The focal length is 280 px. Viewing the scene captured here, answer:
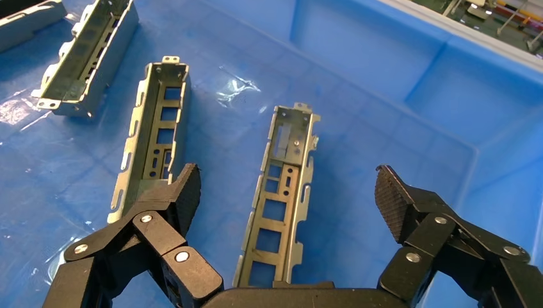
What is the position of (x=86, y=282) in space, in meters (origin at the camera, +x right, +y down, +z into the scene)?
(-0.050, 0.033, 0.073)

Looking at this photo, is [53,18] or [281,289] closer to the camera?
[281,289]

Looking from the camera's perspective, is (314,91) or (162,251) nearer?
(162,251)

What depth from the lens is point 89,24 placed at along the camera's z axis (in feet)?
0.745

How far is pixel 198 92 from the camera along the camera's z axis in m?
0.238

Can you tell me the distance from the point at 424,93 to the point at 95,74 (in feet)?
0.850

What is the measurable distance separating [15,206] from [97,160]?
0.053 m

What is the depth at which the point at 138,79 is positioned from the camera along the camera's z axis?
236 millimetres

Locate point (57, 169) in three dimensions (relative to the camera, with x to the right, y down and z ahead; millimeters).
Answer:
(-150, 8, 192)

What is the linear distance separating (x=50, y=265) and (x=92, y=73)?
0.134 meters

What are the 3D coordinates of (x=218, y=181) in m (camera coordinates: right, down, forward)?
(-0.040, 0.017, 0.202)

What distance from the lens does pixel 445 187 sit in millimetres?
218

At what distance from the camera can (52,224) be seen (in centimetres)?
17.5

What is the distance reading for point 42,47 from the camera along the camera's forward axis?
9.46 inches

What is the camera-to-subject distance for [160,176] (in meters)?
0.189

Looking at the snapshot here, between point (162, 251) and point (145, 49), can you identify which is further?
point (145, 49)

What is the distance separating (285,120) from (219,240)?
0.322 ft

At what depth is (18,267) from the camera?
162 mm

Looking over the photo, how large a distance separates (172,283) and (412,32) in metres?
0.218

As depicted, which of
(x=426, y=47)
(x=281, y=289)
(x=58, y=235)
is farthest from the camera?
(x=426, y=47)

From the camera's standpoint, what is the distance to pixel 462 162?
0.758ft

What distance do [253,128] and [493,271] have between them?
0.174 m

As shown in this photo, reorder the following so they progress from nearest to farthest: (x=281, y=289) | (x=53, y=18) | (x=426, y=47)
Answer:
(x=281, y=289), (x=426, y=47), (x=53, y=18)
